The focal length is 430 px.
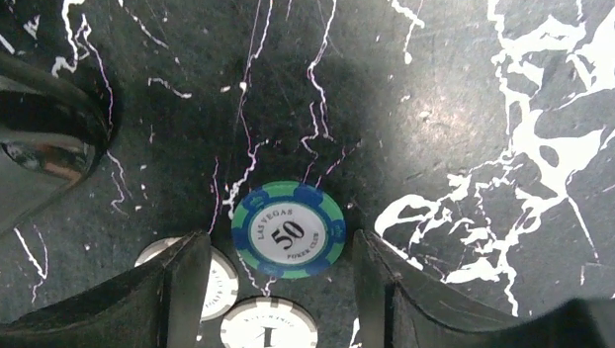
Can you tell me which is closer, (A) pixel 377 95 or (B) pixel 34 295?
(A) pixel 377 95

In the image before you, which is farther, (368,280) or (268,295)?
(268,295)

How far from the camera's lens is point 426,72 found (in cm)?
12.4

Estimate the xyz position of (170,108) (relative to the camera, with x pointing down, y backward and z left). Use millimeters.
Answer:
(-20, -131, 42)

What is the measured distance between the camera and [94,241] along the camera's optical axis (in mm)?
156

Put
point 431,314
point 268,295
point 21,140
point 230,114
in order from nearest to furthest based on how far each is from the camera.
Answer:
1. point 431,314
2. point 21,140
3. point 230,114
4. point 268,295

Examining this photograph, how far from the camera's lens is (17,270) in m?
0.165

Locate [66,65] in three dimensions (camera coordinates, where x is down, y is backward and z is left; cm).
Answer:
(-3.2, -12.5, 7.1)

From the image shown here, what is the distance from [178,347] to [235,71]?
77 millimetres

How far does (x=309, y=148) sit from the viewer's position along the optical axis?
13.6 centimetres

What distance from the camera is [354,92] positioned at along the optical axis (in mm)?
127

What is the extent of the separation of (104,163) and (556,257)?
161 mm

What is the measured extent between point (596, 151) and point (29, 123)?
16.2 cm

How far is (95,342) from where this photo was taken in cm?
6.4

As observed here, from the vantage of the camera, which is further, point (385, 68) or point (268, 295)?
point (268, 295)

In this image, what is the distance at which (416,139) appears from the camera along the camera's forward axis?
5.27 inches

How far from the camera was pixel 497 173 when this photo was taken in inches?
5.45

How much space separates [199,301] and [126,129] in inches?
2.30

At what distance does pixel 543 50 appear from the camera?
0.393 feet

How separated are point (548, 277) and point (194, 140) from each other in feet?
0.448

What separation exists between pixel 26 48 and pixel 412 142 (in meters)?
0.118

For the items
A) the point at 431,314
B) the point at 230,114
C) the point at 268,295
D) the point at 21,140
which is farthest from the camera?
the point at 268,295

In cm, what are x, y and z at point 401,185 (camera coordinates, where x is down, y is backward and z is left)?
(0.4, -14.2, -3.1)
